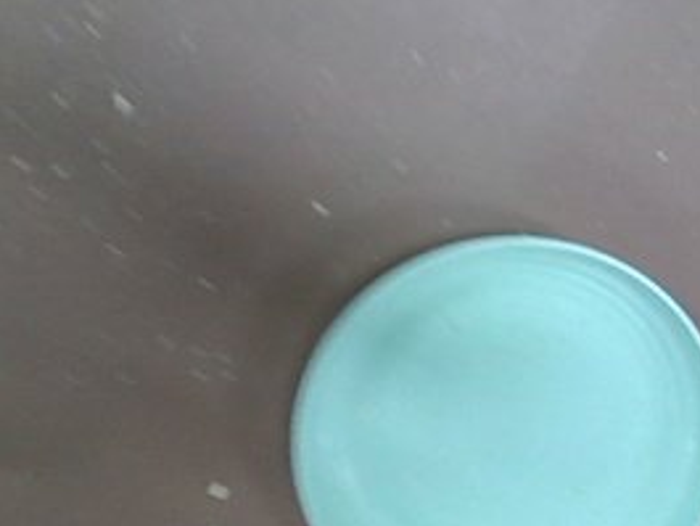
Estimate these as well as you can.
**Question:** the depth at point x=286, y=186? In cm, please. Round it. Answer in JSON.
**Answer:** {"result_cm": 47}

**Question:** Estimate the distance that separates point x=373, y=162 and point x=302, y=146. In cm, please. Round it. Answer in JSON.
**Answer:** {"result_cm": 3}

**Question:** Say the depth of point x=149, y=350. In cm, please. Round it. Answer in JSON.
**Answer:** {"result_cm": 49}

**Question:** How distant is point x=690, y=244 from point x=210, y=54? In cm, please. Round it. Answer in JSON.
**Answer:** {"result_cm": 23}

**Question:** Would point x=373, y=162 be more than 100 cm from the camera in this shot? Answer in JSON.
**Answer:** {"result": false}

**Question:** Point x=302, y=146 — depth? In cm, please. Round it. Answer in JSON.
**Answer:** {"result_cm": 46}

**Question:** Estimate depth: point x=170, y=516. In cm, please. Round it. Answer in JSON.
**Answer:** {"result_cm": 51}

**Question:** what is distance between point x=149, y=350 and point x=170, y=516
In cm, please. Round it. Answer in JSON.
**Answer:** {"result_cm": 8}

